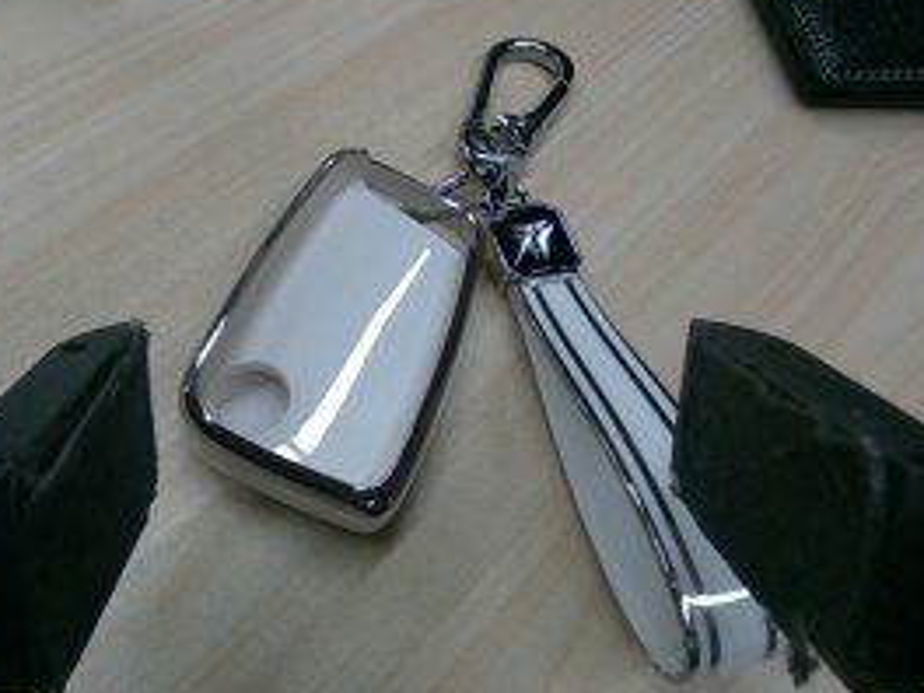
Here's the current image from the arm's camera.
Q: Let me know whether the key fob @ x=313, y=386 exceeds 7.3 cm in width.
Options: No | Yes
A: No
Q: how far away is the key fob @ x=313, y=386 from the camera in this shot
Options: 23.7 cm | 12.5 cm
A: 12.5 cm
